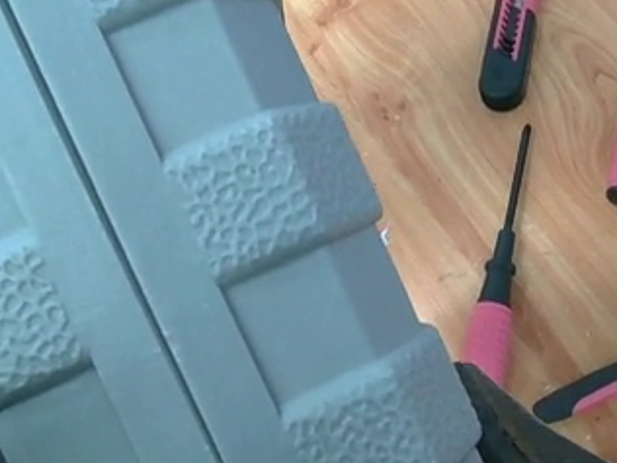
depth at point <289, 284>: 3 inches
nearer item, point <426, 40> vs point <354, 401>: point <354, 401>
point <543, 215> to point <489, 274> dist: 2 inches
point <528, 131> depth from viewpoint: 16 inches
distance from camera to point <543, 215>: 15 inches
point <489, 274> z-depth: 15 inches
distance from camera to point <391, 122>: 18 inches
